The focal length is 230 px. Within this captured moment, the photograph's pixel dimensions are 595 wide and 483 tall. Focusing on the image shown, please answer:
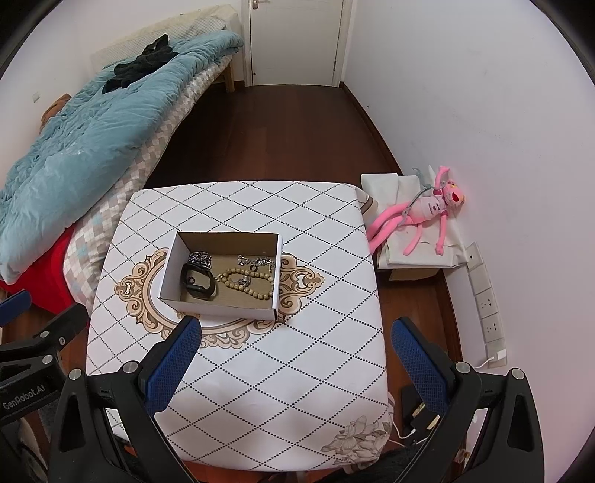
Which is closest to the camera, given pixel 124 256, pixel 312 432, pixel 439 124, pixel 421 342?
pixel 421 342

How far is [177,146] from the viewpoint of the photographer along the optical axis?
125.5 cm

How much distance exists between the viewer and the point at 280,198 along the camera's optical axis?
477mm

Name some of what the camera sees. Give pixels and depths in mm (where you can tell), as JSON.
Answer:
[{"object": "table", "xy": [279, 372], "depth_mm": 314}, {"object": "silver chain", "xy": [200, 257]}, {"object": "pink plush toy", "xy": [424, 208], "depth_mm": 729}, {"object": "wooden bead bracelet", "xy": [245, 284]}, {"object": "black smart band", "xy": [199, 284]}, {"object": "blue quilt", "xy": [86, 126]}]

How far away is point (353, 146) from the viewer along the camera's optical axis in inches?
51.37

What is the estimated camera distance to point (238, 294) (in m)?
0.37

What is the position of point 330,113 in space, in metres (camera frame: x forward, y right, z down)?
(1.511, 0.261, -1.060)

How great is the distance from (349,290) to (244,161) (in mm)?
1053

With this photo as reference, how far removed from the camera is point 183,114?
761 mm

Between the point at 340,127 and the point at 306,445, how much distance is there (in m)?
1.67

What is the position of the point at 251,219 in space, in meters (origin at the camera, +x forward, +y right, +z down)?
(0.447, -0.087, -0.066)

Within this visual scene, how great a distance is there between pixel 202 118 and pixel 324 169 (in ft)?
3.56

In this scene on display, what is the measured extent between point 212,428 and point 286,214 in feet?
1.36

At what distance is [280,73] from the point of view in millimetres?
1687

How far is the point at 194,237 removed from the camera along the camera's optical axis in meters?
0.36

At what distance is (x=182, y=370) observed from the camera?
0.08m

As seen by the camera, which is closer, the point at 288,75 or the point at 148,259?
the point at 148,259

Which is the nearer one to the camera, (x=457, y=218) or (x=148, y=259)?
(x=148, y=259)
